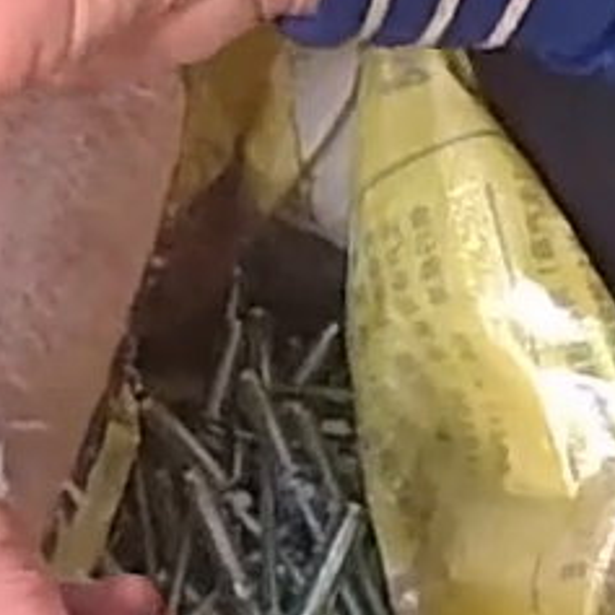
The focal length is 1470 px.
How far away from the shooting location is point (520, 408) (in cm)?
46.6

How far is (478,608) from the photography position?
0.427 meters

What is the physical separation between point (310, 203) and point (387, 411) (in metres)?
0.114

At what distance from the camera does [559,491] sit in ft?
1.506

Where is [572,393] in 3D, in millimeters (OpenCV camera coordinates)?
(81, 26, 456)

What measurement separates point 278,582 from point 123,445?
0.095 meters

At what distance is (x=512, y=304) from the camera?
46.4 cm

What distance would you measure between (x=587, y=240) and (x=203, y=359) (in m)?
0.210

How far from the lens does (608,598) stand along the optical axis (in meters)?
0.392

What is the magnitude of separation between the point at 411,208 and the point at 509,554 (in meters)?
0.120

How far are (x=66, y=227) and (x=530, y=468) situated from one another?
0.172 metres

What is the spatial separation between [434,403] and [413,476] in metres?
0.026

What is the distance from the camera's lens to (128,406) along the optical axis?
49.4 cm

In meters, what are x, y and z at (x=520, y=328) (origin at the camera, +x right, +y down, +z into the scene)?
(0.066, 0.007, 0.463)

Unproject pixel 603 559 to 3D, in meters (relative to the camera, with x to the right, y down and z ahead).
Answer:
(0.080, 0.068, 0.401)

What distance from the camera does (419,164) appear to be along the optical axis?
1.575 feet

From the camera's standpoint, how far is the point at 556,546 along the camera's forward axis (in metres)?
0.419

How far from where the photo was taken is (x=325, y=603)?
52.9 centimetres
